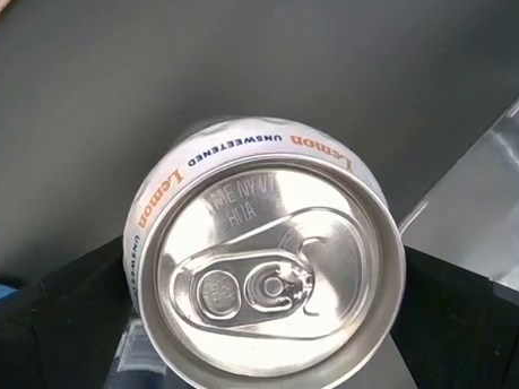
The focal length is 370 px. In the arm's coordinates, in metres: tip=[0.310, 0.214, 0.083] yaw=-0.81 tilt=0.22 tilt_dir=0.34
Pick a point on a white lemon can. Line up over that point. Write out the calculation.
White lemon can: at (261, 277)
Where the gripper would land: (258, 253)
Gap right in the image ≈ -0.004 m
Gap up in the image ≈ 0.003 m
Image right, in the arm's axes = (cos(yaw), sin(yaw)) = (cos(-0.81), sin(-0.81)) = (0.689, -0.724)
Image up, in the arm's axes = (-sin(yaw), cos(yaw)) = (0.724, 0.689)
Move = gap right × image right + gap up × image up = -0.004 × (0.689, -0.724) + 0.003 × (0.724, 0.689) = (-0.001, 0.005) m
New position = tip + move = (0.310, 0.214) + (-0.001, 0.005) = (0.309, 0.219) m
Length of the move = √((-0.001)² + 0.005²) = 0.005 m
Already lined up (within 0.02 m)? 0.005 < 0.02, so yes
